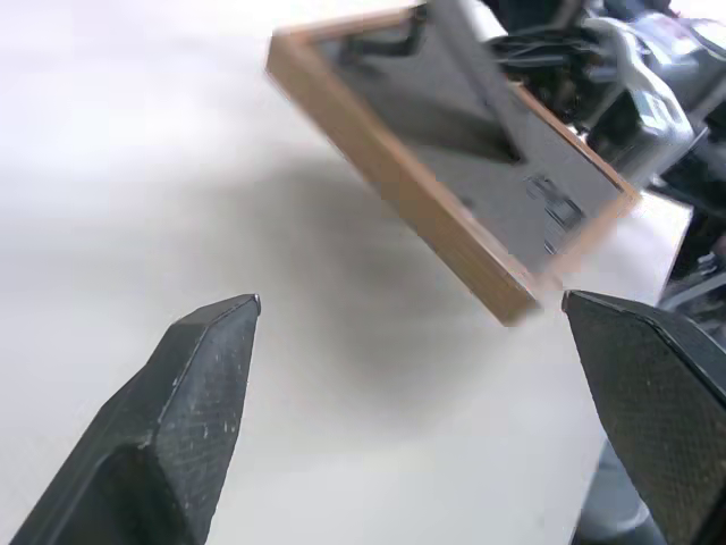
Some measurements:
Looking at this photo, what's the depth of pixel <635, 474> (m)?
0.075 metres
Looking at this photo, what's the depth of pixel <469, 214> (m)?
0.170 metres
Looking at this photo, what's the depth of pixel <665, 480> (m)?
0.068 metres
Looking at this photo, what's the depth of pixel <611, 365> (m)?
0.083 metres
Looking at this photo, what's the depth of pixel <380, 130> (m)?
0.176 metres
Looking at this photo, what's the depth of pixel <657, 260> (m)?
0.415 metres
